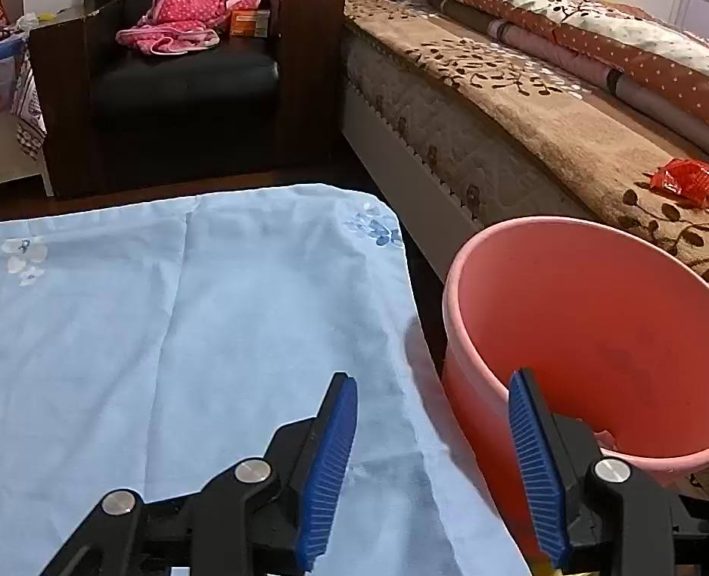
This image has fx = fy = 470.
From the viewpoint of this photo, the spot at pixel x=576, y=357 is 38.9 centimetres away.
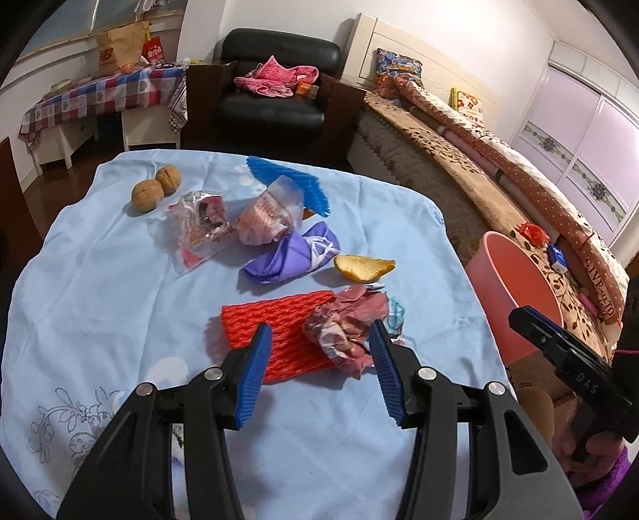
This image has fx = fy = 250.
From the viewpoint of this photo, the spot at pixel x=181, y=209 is 19.5 centimetres away.
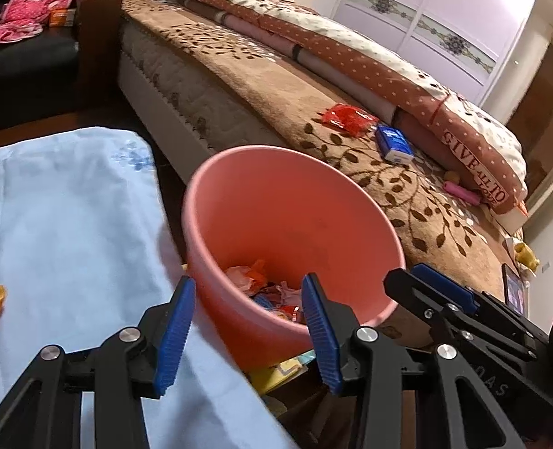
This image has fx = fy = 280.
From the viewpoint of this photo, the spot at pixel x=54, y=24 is 74.1 centimetres away.
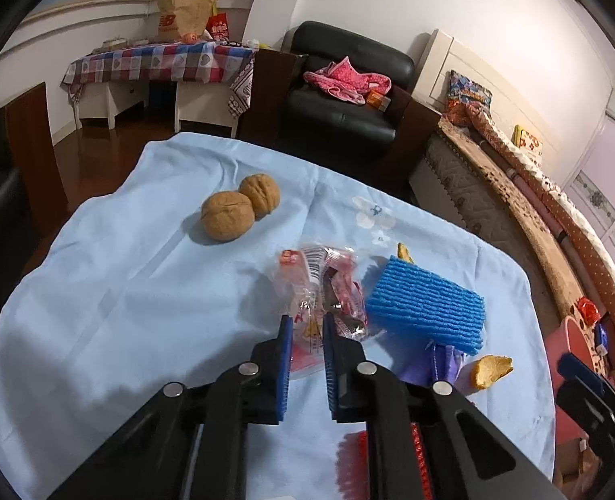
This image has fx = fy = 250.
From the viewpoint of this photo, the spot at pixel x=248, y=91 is 94.1 centimetres away.
